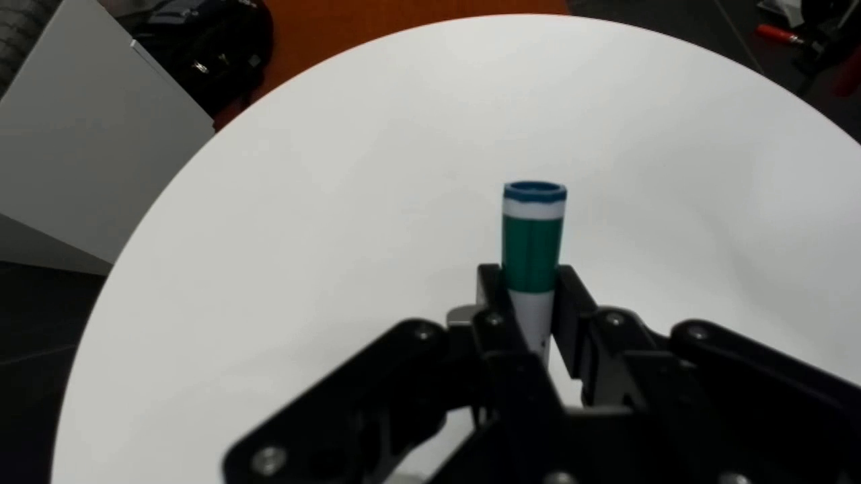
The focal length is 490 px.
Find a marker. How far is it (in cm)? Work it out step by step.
Position in the image: (533, 199)
Opposite edges: (502, 268), (554, 274)
Span in the image = sqrt((554 - 502)^2 + (274 - 268)^2) = 52 px
Physical span ≈ 1.6 cm
Distance from the camera = focal length * physical span / span in the image = 490 * 1.6 / 52 = 15.1 cm
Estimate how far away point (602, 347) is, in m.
0.12
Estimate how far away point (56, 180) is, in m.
0.93
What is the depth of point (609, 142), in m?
0.37
